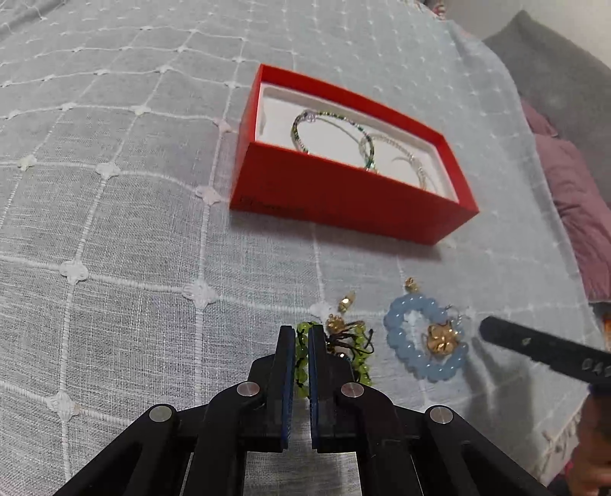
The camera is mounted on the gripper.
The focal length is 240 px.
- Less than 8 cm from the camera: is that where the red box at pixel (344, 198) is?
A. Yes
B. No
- B.
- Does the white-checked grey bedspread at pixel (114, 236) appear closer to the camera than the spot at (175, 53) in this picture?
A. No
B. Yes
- B.
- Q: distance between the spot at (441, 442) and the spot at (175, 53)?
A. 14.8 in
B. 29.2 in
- A.
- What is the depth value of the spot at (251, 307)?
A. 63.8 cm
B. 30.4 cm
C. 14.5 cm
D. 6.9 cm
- C.
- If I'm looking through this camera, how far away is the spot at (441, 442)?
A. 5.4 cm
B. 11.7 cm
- A.
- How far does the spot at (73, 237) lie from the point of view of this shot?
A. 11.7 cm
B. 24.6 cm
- A.
